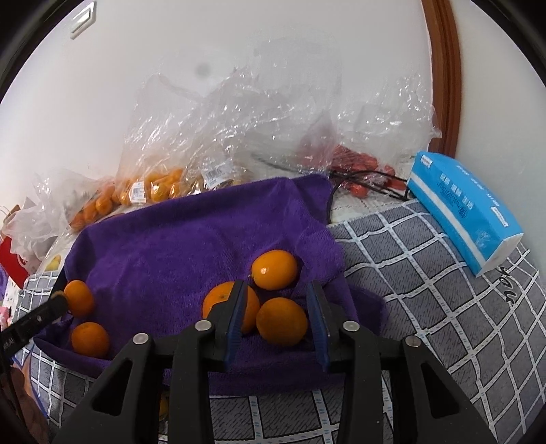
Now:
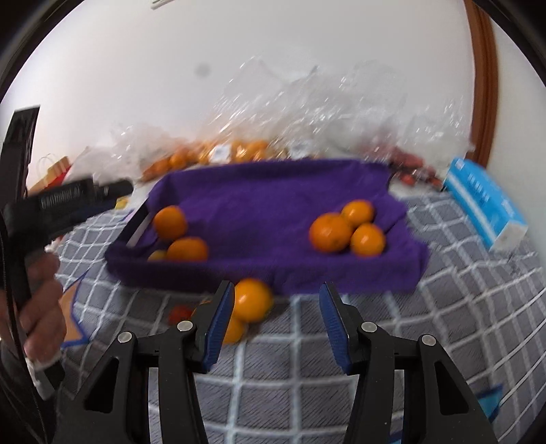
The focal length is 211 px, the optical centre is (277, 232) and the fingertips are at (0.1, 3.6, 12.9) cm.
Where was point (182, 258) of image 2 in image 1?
[80, 350]
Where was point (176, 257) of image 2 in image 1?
[77, 349]
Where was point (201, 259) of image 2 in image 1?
[97, 353]
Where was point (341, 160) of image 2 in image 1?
[263, 180]
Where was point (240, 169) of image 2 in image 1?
[149, 214]
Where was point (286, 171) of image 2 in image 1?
[197, 208]
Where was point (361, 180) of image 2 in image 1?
[287, 207]
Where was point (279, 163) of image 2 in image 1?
[188, 200]
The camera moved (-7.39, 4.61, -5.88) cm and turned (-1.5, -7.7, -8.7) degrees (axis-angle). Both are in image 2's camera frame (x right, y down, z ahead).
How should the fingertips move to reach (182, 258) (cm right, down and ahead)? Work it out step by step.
Same point in image 1: (80, 350)
Lens distortion: too large to triangulate
Depth by eye ≈ 17.9 cm
Right of the camera ≈ -8.7 cm
Down from the camera ≈ 2.4 cm
From the fingertips = (right, down, depth) - fingertips = (-8.7, 2.4, 17.9) - (0.1, 3.6, 12.9) = (-8.8, -1.2, 5.0) cm
Would closing now pinch that exact spot? no
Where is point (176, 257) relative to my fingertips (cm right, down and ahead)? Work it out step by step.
Same point in image 1: (77, 349)
Lens distortion: too large to triangulate
Depth by eye ≈ 18.0 cm
Right of the camera ≈ -9.4 cm
Down from the camera ≈ 2.3 cm
From the fingertips = (right, down, depth) - fingertips = (-9.4, 2.3, 18.0) - (0.1, 3.6, 12.9) = (-9.5, -1.3, 5.1) cm
Would closing now pinch that exact spot? no
